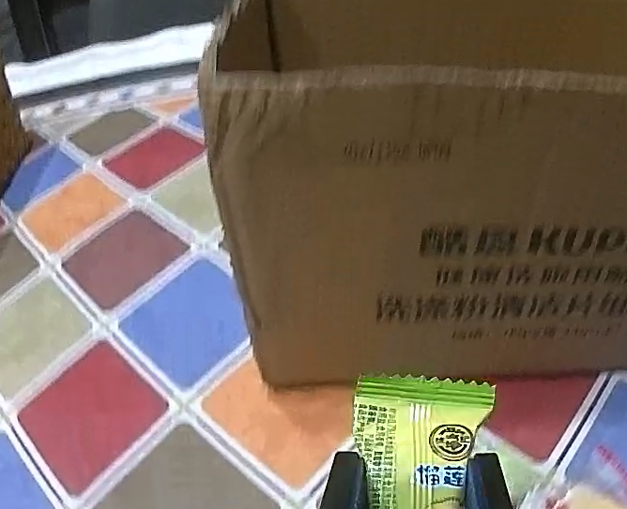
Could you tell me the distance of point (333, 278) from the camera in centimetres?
20.6

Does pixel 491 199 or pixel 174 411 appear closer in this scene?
pixel 491 199

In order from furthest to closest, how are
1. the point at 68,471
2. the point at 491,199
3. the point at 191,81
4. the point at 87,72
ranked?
the point at 87,72 > the point at 191,81 > the point at 68,471 > the point at 491,199

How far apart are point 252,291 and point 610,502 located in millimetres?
165

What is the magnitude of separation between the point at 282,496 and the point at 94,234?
0.22 m

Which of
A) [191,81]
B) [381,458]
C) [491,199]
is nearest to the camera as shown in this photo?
[381,458]

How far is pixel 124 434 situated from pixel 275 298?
0.11 meters

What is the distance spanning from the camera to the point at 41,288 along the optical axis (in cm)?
33.5

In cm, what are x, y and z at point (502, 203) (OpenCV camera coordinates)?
(6.0, -1.7, 17.8)

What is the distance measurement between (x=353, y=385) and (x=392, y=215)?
0.11 meters

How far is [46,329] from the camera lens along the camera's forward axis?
0.31 metres

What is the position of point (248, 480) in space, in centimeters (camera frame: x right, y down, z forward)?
(-3.0, 9.5, 23.2)

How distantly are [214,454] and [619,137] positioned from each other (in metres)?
0.20

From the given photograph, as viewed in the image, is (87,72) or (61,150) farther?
(87,72)

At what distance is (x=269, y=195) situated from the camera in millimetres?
181

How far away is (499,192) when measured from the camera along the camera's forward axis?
0.577 ft

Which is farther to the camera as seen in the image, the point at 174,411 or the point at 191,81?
the point at 191,81

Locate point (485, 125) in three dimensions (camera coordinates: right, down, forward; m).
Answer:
(0.048, -0.038, 0.159)

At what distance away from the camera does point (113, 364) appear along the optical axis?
0.936 feet

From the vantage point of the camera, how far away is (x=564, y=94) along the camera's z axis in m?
0.15

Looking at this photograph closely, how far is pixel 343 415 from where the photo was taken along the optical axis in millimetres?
251

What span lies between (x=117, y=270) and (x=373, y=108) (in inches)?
9.02

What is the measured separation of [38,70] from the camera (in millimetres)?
611
